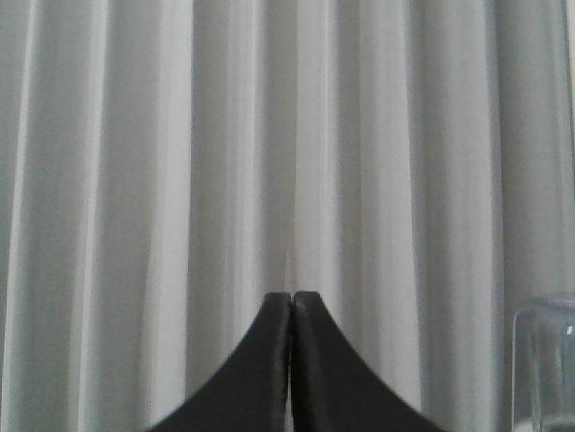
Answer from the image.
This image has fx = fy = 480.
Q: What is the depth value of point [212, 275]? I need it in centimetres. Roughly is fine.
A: The depth is 83 centimetres.
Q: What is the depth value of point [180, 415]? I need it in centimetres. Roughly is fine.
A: The depth is 7 centimetres.
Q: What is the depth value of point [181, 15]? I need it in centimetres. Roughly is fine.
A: The depth is 85 centimetres.
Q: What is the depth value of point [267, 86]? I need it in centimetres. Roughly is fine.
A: The depth is 84 centimetres.
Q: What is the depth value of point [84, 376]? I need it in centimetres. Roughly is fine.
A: The depth is 81 centimetres.
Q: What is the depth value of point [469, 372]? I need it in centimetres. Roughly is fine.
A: The depth is 81 centimetres.
